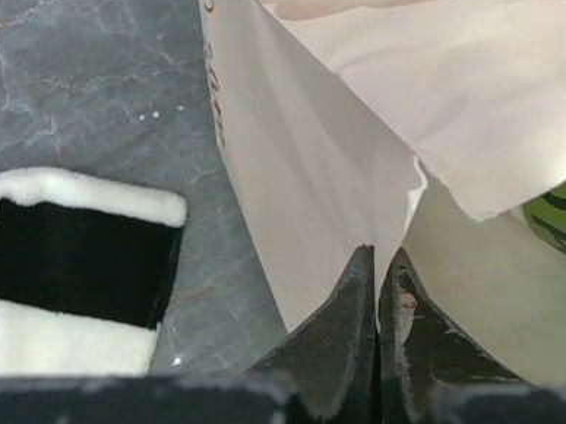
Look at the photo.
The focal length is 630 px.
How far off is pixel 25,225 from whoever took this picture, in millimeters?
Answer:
333 mm
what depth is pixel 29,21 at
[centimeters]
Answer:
35.7 cm
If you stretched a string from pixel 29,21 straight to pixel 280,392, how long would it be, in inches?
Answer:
14.4 in
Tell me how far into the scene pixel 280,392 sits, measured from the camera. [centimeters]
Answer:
3.5 cm
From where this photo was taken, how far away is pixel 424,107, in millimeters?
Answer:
108 mm
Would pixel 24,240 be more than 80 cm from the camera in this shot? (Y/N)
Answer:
N
